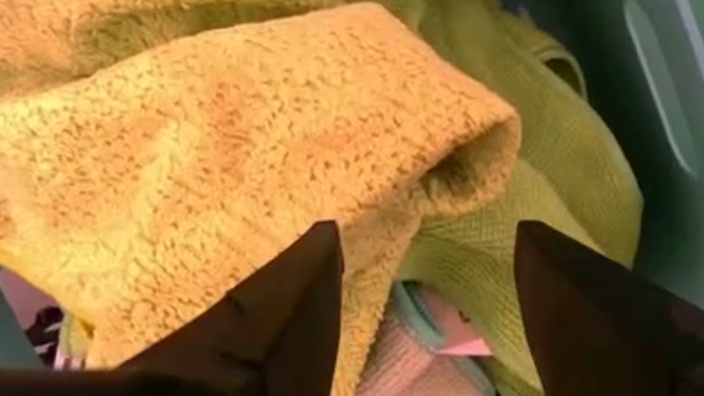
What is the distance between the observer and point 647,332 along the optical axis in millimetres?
66

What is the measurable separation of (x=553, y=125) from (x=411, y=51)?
0.082 m

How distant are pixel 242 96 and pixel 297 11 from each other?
28 mm

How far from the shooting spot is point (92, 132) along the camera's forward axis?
0.144 metres

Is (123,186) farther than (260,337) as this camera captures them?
Yes

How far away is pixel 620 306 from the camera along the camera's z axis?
0.234ft

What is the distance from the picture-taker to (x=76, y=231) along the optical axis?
0.159m

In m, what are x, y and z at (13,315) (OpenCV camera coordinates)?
(-0.140, 0.048, 0.252)

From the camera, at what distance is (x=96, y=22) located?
0.469ft

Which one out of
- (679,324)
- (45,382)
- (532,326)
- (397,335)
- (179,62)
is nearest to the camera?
(45,382)

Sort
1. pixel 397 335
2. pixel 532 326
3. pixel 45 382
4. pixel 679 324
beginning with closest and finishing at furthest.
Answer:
pixel 45 382, pixel 679 324, pixel 532 326, pixel 397 335

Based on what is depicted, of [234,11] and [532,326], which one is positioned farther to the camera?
[234,11]

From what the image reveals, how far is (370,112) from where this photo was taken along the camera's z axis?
12.7 centimetres

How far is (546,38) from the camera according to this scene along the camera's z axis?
0.675 feet

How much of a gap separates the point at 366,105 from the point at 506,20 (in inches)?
4.18

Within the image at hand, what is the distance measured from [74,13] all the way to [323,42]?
6.1cm

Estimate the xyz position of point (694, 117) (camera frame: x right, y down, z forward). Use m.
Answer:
(0.099, -0.023, 0.163)

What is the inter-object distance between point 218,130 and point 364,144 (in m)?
0.035

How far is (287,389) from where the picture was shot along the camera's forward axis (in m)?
0.069

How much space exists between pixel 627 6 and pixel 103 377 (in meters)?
0.184

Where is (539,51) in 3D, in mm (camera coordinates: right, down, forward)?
(67, -53, 203)

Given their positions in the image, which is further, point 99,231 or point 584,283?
point 99,231

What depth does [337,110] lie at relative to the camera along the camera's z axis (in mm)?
129
